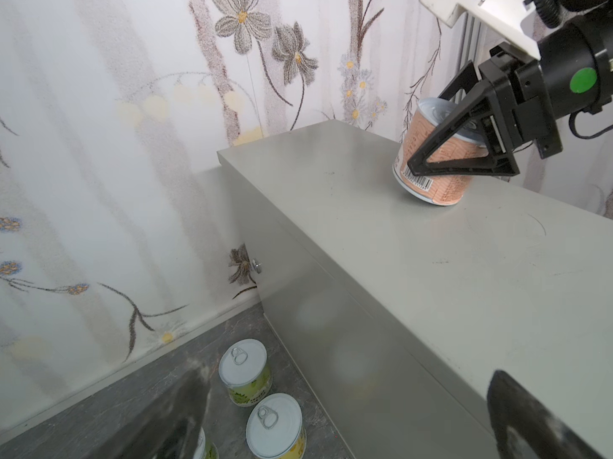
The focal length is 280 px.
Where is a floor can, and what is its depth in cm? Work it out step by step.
Pixel: (275, 428)
Opposite edges: (245, 433), (305, 433)
Size in the image = 305 - 245 = 60 px
Real size ~ 8.1 cm
Distance = focal length * real size / size in the image = 280 * 8.1 / 60 = 37.8 cm
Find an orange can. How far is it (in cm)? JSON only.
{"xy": [453, 188], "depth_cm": 25.2}
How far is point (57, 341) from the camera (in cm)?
46.6
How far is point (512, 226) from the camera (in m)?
0.236
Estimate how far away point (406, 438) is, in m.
0.221
